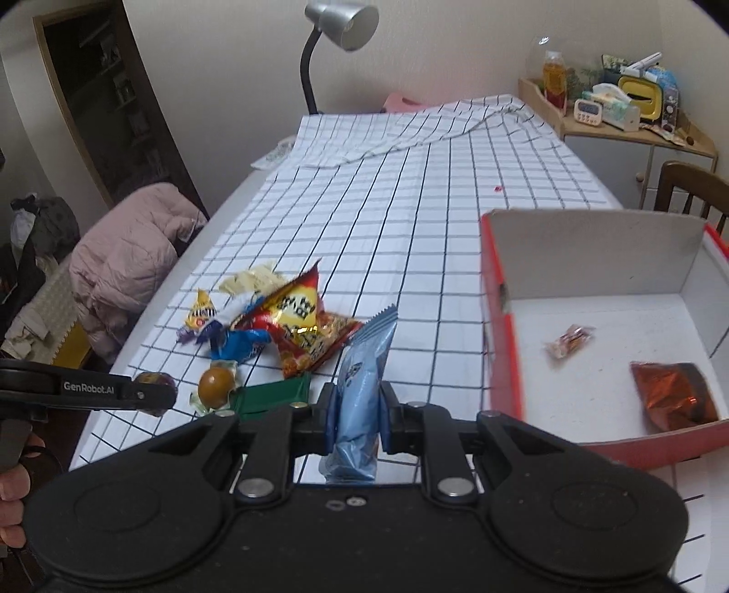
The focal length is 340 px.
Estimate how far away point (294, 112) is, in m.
0.99
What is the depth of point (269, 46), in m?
0.82
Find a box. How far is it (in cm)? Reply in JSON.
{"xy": [646, 278], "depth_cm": 28.0}
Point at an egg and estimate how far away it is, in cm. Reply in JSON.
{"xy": [216, 383], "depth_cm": 31.8}
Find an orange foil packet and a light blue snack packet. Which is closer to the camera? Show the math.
Orange foil packet: pixel (305, 332), depth ≈ 30.4 cm
Light blue snack packet: pixel (353, 460), depth ≈ 11.0 cm
Comparison: 11.0 < 30.4
Answer: light blue snack packet
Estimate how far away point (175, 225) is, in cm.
100.5
